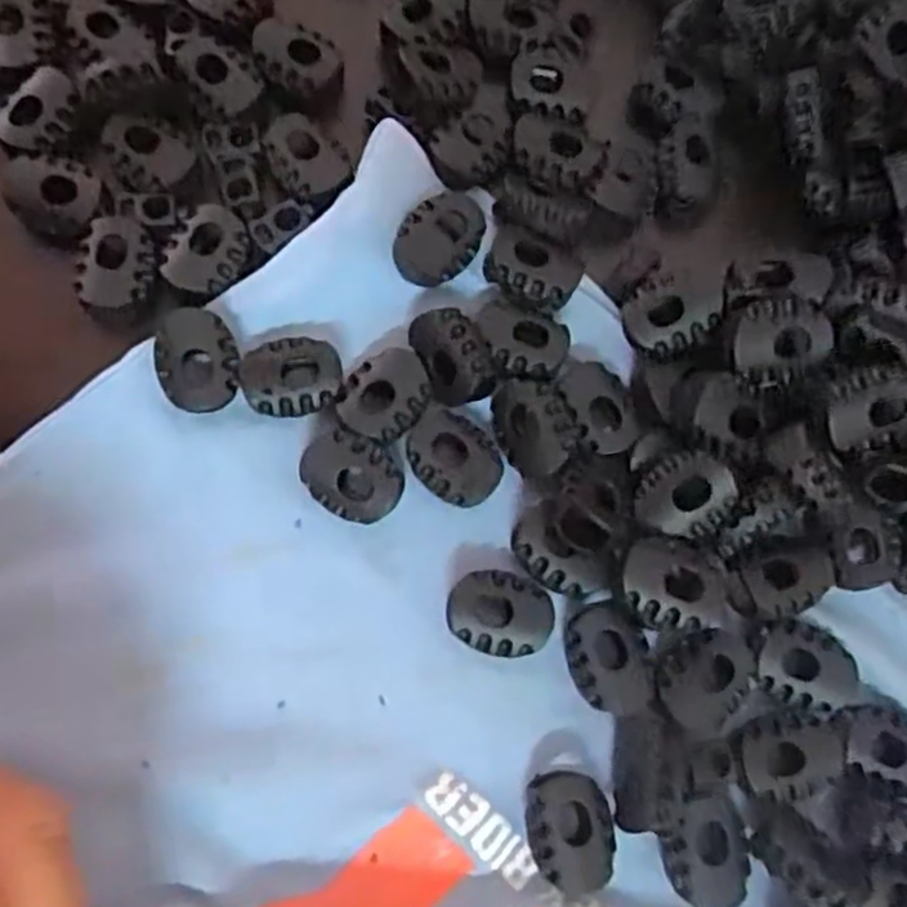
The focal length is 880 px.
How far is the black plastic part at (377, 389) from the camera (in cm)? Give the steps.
Edge pixels: (346, 429), (418, 358)
Real size ≈ 2.2 cm
Size in the image = √((418 − 346)² + (429 − 358)²) = 101 px
Distance from the camera = focal length × real size / size in the image = 880 × 2.2 / 101 = 19.2 cm
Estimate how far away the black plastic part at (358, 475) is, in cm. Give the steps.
Edge pixels: (302, 454), (399, 500)
Real size ≈ 2.3 cm
Size in the image = √((399 − 302)² + (500 − 454)²) = 107 px
Distance from the camera = focal length × real size / size in the image = 880 × 2.3 / 107 = 18.9 cm
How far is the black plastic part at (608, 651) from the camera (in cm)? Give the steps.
Edge pixels: (610, 600), (610, 713)
Real size ≈ 2.3 cm
Size in the image = 713 − 600 = 113 px
Distance from the camera = focal length × real size / size in the image = 880 × 2.3 / 113 = 17.9 cm
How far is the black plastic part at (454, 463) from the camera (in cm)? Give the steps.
Edge pixels: (415, 425), (493, 492)
Real size ≈ 2.2 cm
Size in the image = √((493 − 415)² + (492 − 425)²) = 103 px
Distance from the camera = focal length × real size / size in the image = 880 × 2.2 / 103 = 18.8 cm
